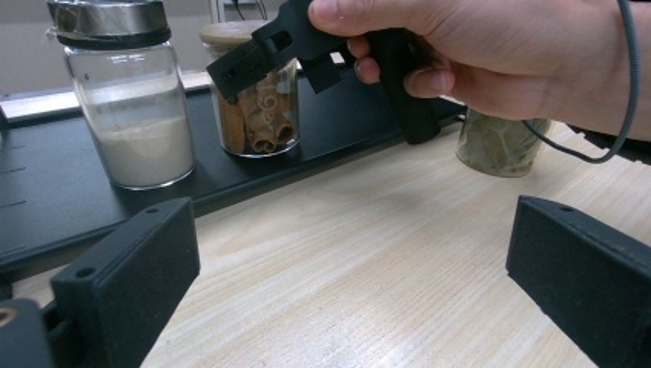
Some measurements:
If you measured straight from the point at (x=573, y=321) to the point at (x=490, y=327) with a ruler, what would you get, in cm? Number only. 7.6
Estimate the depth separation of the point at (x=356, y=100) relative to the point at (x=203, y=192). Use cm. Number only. 15.8
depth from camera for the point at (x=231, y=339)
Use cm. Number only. 13.1
